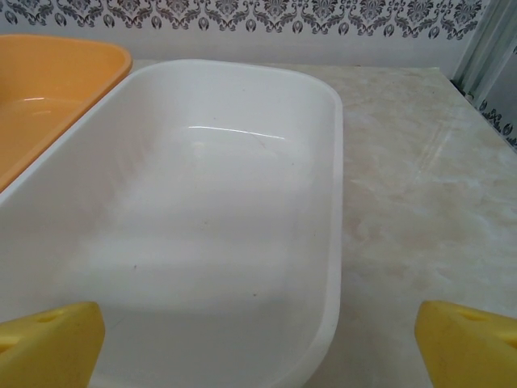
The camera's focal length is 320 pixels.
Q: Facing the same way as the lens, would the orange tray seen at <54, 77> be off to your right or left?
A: left
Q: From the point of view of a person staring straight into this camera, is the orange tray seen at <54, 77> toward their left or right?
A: right
